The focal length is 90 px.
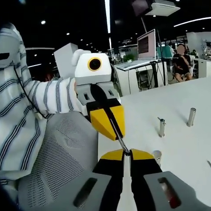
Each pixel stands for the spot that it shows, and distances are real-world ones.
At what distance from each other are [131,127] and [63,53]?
14.566ft

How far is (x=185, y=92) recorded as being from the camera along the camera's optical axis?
388mm

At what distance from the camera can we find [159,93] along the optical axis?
0.473 meters

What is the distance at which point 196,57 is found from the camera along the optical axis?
2185mm

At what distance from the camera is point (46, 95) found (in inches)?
11.16

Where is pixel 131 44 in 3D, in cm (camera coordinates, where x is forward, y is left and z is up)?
(430.9, -126.9, 340.8)

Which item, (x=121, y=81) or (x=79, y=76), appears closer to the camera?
(x=79, y=76)

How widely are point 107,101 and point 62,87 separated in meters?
0.206

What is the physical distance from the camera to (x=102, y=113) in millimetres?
128

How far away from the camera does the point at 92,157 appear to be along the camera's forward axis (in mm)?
275

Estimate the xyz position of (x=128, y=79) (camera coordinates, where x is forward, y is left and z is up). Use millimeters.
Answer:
(1968, -493, 580)

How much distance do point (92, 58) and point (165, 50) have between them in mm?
1878

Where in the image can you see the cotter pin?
[120, 140]

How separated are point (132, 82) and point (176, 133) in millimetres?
1872

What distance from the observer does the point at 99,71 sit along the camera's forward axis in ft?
0.579

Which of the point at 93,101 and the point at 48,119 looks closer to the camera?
the point at 93,101

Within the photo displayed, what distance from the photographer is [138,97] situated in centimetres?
51.1
